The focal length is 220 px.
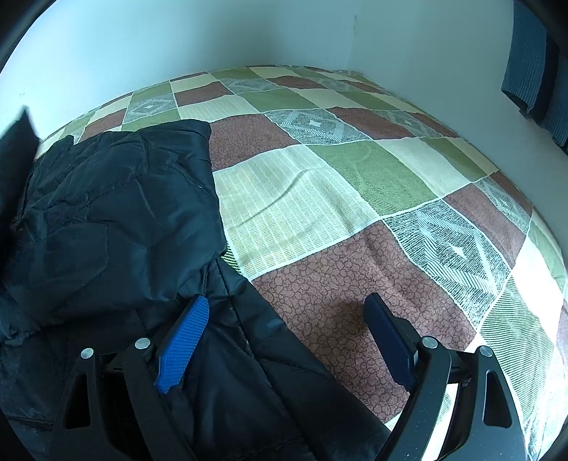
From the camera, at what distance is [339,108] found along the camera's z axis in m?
0.301

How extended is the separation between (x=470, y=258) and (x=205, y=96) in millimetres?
417

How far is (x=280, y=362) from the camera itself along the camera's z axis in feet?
0.282

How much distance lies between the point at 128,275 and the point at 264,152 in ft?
0.504

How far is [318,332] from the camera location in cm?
9.7

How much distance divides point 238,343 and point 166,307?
0.040 meters

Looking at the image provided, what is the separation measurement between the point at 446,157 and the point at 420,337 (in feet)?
0.954

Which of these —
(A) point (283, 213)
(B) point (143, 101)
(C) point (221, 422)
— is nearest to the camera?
(C) point (221, 422)

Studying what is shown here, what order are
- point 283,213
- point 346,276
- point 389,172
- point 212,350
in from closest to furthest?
point 212,350, point 346,276, point 283,213, point 389,172

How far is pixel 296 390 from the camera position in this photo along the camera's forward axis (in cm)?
7.7

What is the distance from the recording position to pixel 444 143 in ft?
0.920

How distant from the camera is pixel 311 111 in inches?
10.87

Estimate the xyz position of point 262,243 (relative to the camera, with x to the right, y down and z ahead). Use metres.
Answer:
(-0.013, 0.008, 0.130)

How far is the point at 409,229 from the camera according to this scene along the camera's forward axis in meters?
0.144

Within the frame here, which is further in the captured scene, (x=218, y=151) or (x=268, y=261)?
(x=218, y=151)

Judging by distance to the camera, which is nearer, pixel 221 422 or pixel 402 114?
pixel 221 422

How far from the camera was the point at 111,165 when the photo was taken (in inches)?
4.82

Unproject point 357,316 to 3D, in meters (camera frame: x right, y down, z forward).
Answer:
(0.037, 0.043, 0.102)

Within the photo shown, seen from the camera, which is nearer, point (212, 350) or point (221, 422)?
point (221, 422)

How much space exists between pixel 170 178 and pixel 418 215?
0.182m

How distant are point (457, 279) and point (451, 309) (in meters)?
0.026

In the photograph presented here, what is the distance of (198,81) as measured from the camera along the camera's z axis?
15.33 inches

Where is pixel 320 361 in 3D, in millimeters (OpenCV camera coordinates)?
(16, 59, 87)
